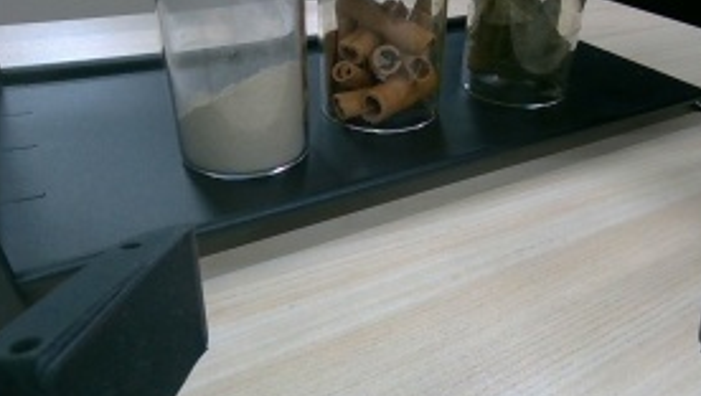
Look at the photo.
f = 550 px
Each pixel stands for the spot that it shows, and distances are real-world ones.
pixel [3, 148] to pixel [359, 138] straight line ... 175 mm
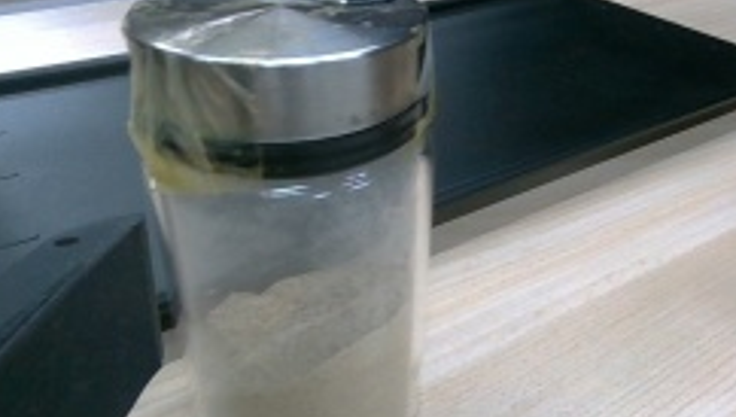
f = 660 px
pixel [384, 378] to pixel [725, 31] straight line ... 435 mm
